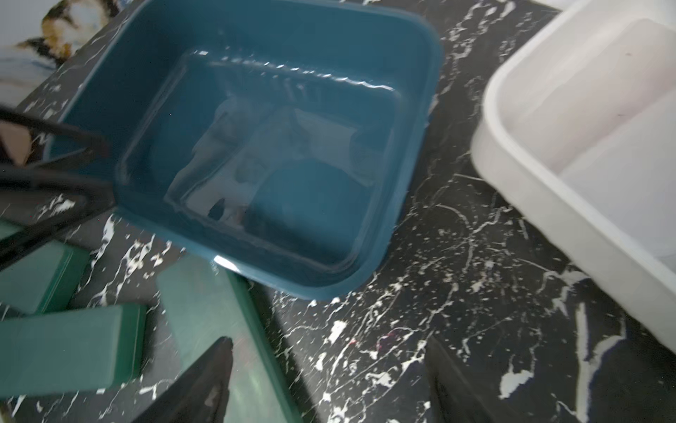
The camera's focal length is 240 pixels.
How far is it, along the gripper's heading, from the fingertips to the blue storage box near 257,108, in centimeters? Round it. Approx. 26 centimeters.
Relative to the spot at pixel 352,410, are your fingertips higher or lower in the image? Higher.
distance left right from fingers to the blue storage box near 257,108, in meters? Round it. Left 0.09 meters.
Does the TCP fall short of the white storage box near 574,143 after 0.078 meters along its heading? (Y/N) Y.
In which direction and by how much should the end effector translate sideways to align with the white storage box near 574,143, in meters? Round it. Right 0.21 meters.
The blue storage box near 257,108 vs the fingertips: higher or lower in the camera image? Higher.
